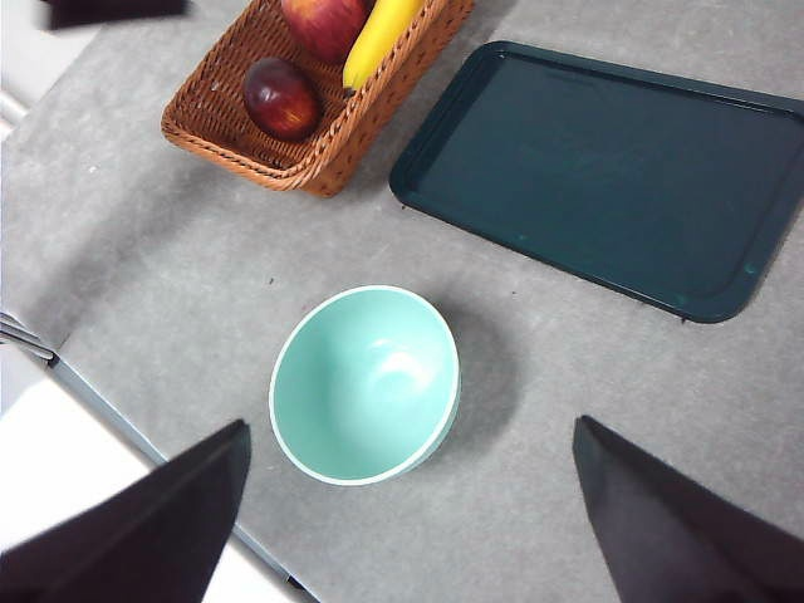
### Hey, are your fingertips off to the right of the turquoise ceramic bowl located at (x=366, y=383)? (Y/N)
Y

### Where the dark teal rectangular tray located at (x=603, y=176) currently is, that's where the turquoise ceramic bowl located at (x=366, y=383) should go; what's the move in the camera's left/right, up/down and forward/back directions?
right 6.4 inches; up 5.6 inches; back 0.0 inches

